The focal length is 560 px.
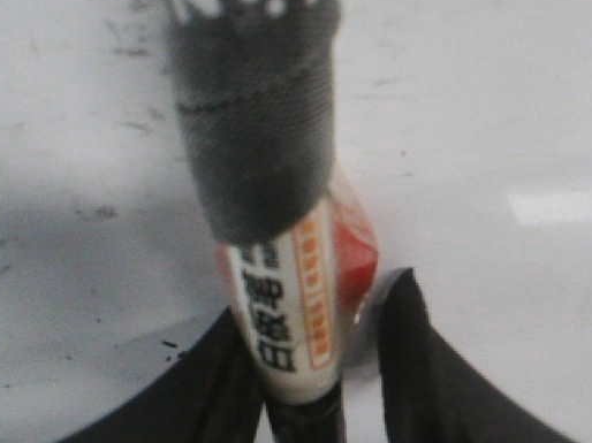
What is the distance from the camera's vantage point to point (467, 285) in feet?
0.399

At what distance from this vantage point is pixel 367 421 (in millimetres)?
149

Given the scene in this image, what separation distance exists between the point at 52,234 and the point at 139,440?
0.055 m

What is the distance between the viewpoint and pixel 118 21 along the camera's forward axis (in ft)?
0.288

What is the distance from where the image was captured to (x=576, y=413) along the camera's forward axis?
149 millimetres

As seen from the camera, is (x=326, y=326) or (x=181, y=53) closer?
(x=181, y=53)

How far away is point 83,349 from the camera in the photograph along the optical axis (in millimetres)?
133

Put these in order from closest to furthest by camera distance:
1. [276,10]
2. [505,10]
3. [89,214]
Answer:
[276,10]
[505,10]
[89,214]

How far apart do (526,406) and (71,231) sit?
0.119 meters

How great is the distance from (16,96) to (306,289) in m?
0.058

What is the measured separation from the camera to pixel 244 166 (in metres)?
0.074

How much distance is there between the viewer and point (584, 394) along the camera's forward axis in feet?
0.471

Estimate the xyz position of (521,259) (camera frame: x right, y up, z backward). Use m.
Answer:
(0.047, -0.008, -0.117)

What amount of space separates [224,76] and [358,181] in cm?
4.4

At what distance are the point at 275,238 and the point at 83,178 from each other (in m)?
0.045

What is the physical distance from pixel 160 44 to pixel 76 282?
57 mm

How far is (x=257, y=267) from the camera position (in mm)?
83

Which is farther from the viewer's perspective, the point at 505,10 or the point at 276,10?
the point at 505,10

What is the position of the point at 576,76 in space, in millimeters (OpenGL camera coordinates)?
(47, 24, -93)

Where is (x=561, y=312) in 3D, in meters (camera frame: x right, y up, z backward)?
(0.060, -0.021, -0.126)

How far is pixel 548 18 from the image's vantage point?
0.288ft

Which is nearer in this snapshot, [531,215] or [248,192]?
[248,192]

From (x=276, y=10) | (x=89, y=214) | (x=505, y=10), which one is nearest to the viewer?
(x=276, y=10)
